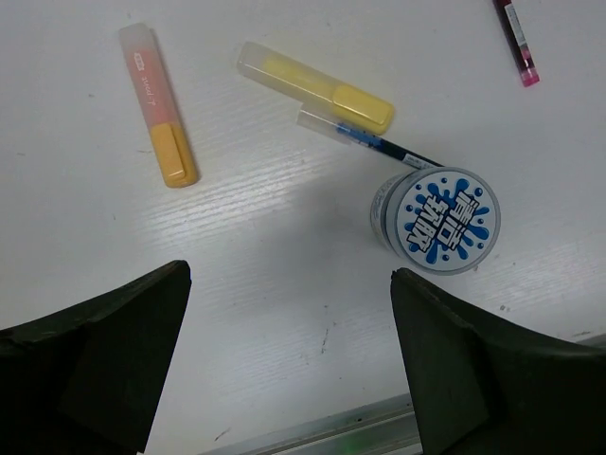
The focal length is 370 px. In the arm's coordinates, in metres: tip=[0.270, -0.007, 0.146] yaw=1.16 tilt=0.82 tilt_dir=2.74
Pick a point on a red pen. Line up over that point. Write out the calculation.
Red pen: at (526, 68)
Spot straight below the gripper: (297, 242)
Gap right in the picture ≈ 0.167 m
Gap up in the picture ≈ 0.128 m
Picture right, in the arm's axes = (cos(yaw), sin(yaw)) = (cos(1.16), sin(1.16)) = (0.399, 0.917)
Picture up, in the arm's axes = (-sin(yaw), cos(yaw)) = (-0.917, 0.399)
Move = gap right × picture right + gap up × picture up = 0.167 × (0.399, 0.917) + 0.128 × (-0.917, 0.399) = (-0.051, 0.204) m
New position = tip + move = (0.270, -0.007) + (-0.051, 0.204) = (0.219, 0.197) m
Length of the move = √((-0.051)² + 0.204²) = 0.210 m
Lined up to begin with (within 0.02 m)? 0.210 ≥ 0.02, so no
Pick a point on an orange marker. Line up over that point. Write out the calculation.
Orange marker: at (175, 160)
Spot straight below the gripper: (297, 242)
Gap right in the picture ≈ -0.087 m
Gap up in the picture ≈ 0.059 m
Picture right, in the arm's axes = (cos(yaw), sin(yaw)) = (cos(1.16), sin(1.16)) = (0.399, 0.917)
Picture up, in the arm's axes = (-sin(yaw), cos(yaw)) = (-0.917, 0.399)
Move = gap right × picture right + gap up × picture up = -0.087 × (0.399, 0.917) + 0.059 × (-0.917, 0.399) = (-0.089, -0.056) m
New position = tip + move = (0.270, -0.007) + (-0.089, -0.056) = (0.181, -0.063) m
Length of the move = √((-0.089)² + (-0.056)²) = 0.105 m
Lined up to begin with (within 0.02 m)? 0.105 ≥ 0.02, so no
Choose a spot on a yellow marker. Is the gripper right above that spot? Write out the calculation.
Yellow marker: at (263, 65)
Spot straight below the gripper: (297, 242)
Gap right in the picture ≈ -0.024 m
Gap up in the picture ≈ 0.128 m
Picture right, in the arm's axes = (cos(yaw), sin(yaw)) = (cos(1.16), sin(1.16)) = (0.399, 0.917)
Picture up, in the arm's axes = (-sin(yaw), cos(yaw)) = (-0.917, 0.399)
Move = gap right × picture right + gap up × picture up = -0.024 × (0.399, 0.917) + 0.128 × (-0.917, 0.399) = (-0.127, 0.029) m
New position = tip + move = (0.270, -0.007) + (-0.127, 0.029) = (0.143, 0.022) m
Length of the move = √((-0.127)² + 0.029²) = 0.130 m
Lined up (within 0.02 m)? 0.130 ≥ 0.02, so no
